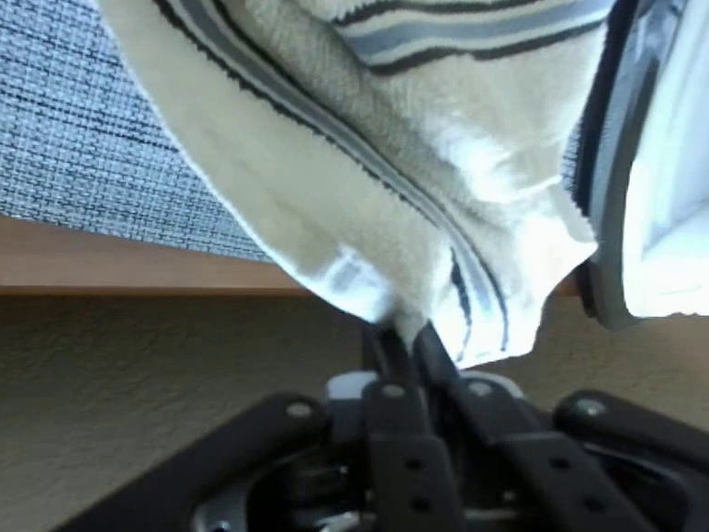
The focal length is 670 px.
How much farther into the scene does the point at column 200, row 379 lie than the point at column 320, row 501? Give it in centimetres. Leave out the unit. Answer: 16
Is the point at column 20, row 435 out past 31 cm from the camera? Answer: no
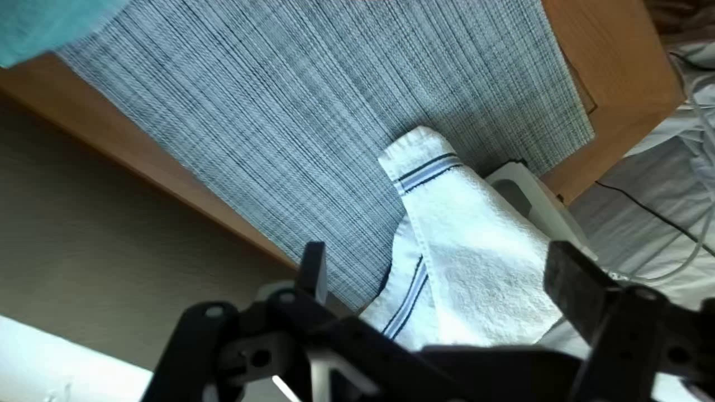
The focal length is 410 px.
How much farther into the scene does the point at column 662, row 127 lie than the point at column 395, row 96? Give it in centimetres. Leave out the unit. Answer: 28
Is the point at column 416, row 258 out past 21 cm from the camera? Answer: yes
